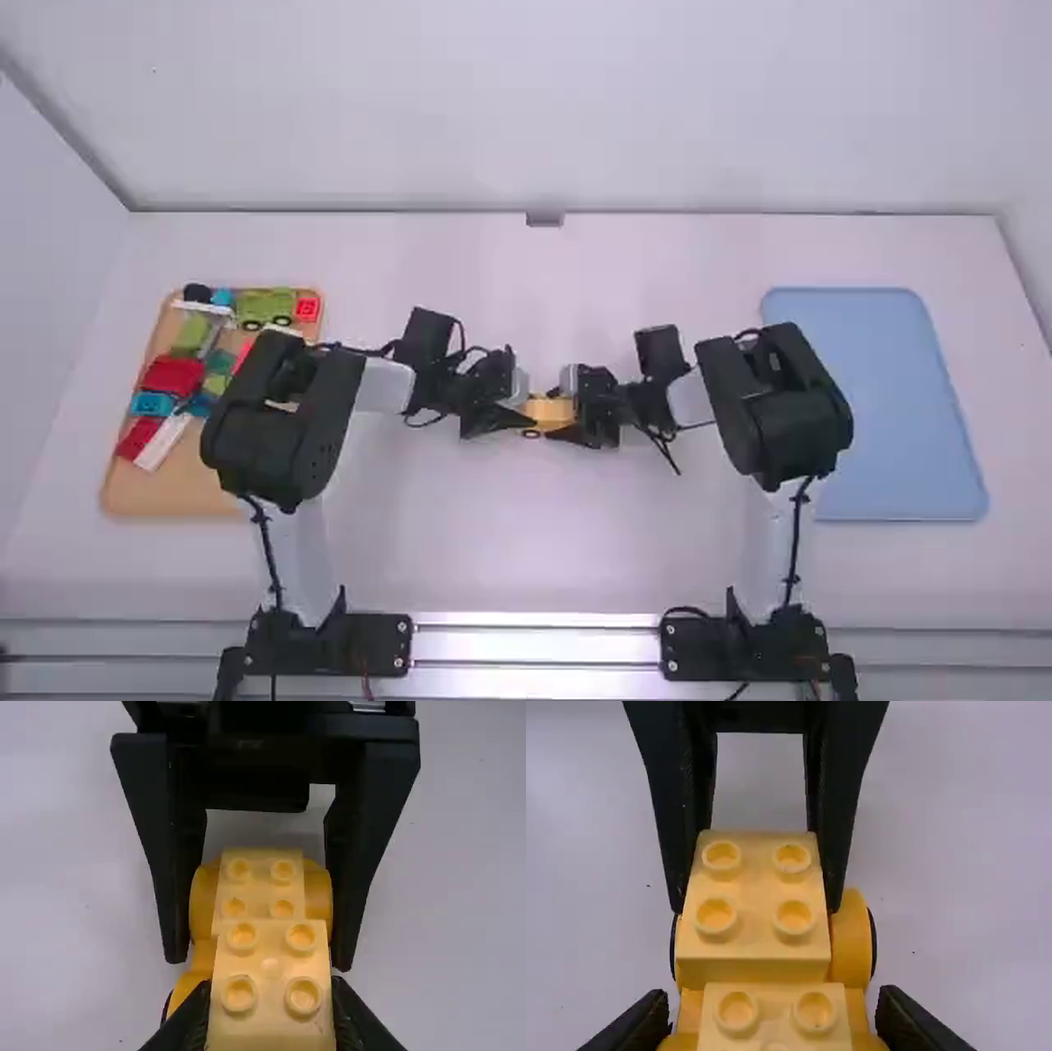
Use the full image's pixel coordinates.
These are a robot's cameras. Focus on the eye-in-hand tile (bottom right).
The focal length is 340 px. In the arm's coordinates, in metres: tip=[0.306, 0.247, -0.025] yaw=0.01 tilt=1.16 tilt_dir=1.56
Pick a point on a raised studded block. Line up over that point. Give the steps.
Raised studded block: at (750, 931)
Spot straight below the gripper: (776, 1007)
Gap right in the picture ~ -0.007 m
Gap up in the picture ~ 0.005 m
Picture right, in the arm's axes = (cos(yaw), sin(yaw)) = (cos(0.01), sin(0.01)) = (1.000, 0.010)
Picture up, in the arm's axes = (-sin(yaw), cos(yaw)) = (-0.010, 1.000)
Move = gap right * picture right + gap up * picture up = -0.007 * (1.000, 0.010) + 0.005 * (-0.010, 1.000) = (-0.007, 0.005) m
Goal = tip + move = (0.306, 0.247) + (-0.007, 0.005) = (0.299, 0.252) m
Length of the move = sqrt((-0.007)**2 + 0.005**2) = 0.009 m
Lined up before the move (within 0.02 m)? 0.009 < 0.02, so yes
